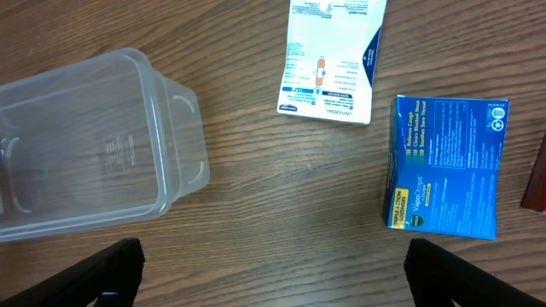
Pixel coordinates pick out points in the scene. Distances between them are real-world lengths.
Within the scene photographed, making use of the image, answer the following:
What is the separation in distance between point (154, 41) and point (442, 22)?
29.7 centimetres

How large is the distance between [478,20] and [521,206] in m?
0.167

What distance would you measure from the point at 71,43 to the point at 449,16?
424 mm

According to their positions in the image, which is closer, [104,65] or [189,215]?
[104,65]

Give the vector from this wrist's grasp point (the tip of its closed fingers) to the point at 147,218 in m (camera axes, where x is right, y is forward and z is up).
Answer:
(-0.095, 0.118, -0.017)

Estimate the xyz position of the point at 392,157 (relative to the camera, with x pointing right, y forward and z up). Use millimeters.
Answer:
(108, 243, -4)

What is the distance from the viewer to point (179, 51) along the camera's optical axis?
31.0 centimetres

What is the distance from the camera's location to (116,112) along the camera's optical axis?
330 mm

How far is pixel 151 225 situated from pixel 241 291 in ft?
0.421

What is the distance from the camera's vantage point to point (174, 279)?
317 mm

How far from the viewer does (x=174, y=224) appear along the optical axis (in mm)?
315

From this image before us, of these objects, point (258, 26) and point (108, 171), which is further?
point (108, 171)

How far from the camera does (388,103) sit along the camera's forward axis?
260 millimetres

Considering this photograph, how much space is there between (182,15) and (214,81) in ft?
0.281

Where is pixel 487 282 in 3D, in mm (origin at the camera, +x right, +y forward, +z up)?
(49, 62, -30)

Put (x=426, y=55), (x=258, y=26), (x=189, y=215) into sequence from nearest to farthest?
(x=426, y=55), (x=258, y=26), (x=189, y=215)

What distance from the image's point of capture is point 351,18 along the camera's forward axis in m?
0.230

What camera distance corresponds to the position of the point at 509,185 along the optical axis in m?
0.237

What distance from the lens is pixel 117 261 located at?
8.1 centimetres

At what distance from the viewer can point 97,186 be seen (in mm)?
339

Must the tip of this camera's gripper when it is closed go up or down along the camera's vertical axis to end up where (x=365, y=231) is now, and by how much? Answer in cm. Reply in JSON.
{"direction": "down", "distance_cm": 4.2}

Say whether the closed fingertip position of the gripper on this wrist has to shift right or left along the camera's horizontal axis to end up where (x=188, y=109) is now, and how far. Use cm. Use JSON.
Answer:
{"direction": "left", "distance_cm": 8.1}

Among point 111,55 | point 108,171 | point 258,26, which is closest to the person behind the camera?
point 111,55

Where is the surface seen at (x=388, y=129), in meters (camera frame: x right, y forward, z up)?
(0.111, 0.260, 0.022)

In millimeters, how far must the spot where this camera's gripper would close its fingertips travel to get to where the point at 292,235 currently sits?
197

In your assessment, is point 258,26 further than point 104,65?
Yes

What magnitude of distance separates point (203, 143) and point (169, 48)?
11.8 centimetres
